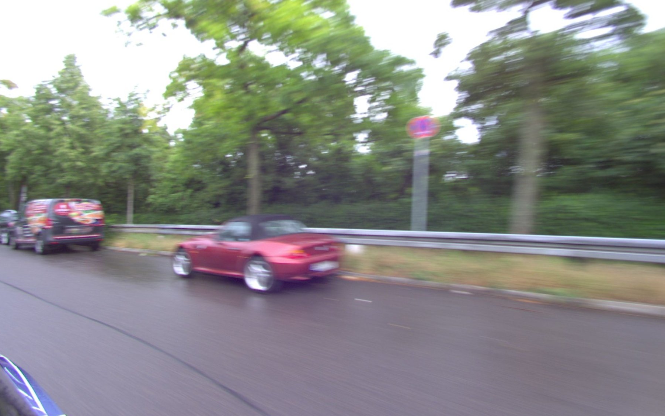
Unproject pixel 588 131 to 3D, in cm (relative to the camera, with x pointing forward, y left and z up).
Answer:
(1030, -700, 203)

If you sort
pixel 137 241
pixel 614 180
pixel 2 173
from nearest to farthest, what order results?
pixel 614 180
pixel 137 241
pixel 2 173

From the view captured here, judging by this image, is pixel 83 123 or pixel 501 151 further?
pixel 83 123

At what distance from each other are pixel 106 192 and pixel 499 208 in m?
25.1

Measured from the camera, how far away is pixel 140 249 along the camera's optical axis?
12.4m

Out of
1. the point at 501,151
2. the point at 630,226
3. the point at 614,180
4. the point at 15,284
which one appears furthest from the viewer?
the point at 501,151

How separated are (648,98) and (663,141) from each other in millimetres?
1137

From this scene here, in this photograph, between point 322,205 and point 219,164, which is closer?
point 322,205

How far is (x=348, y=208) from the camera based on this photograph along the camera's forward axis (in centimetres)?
1246

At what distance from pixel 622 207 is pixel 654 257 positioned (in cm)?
401

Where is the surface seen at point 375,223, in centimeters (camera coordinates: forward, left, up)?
(1188, -138, -49)

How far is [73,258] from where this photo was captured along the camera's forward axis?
11457 mm

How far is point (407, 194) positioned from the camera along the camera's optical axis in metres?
12.9

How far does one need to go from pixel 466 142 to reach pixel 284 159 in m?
8.61

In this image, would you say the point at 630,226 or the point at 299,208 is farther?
the point at 299,208

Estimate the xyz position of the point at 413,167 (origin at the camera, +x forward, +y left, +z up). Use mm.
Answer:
(11441, -2497, 1204)

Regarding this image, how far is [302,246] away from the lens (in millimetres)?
5950

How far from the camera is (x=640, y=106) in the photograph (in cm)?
803

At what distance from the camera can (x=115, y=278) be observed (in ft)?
46.7

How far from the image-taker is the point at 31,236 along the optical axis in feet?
41.7

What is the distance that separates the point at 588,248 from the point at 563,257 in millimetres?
384

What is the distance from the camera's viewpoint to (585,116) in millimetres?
6021

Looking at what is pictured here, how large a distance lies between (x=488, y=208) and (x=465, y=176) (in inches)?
42.9
